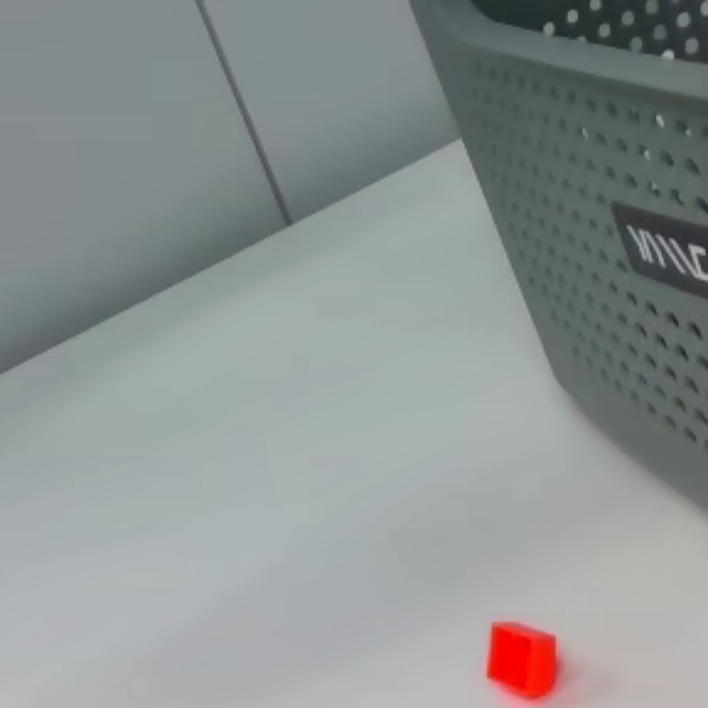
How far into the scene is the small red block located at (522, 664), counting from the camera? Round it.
about 41 centimeters
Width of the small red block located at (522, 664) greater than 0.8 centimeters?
yep
